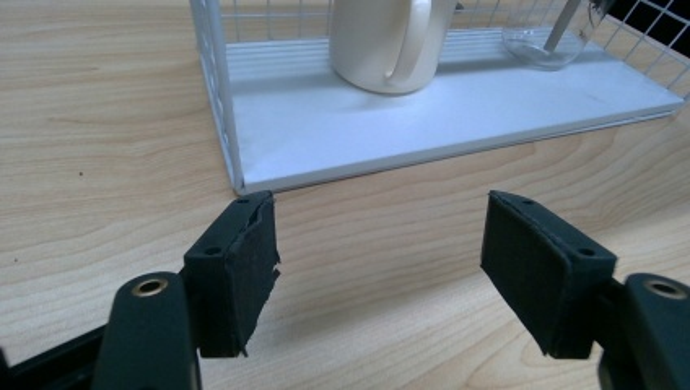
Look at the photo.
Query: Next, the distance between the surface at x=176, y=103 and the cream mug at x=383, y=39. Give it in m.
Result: 0.149
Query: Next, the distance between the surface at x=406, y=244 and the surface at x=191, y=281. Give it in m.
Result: 0.144
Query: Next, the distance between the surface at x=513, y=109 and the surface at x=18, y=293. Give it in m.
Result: 0.313
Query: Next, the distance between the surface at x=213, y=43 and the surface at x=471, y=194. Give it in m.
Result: 0.172
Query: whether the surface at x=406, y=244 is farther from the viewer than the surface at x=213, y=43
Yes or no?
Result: yes
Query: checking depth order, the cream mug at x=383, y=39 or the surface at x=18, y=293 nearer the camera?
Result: surface at x=18, y=293
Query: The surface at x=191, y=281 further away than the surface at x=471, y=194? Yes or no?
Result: no
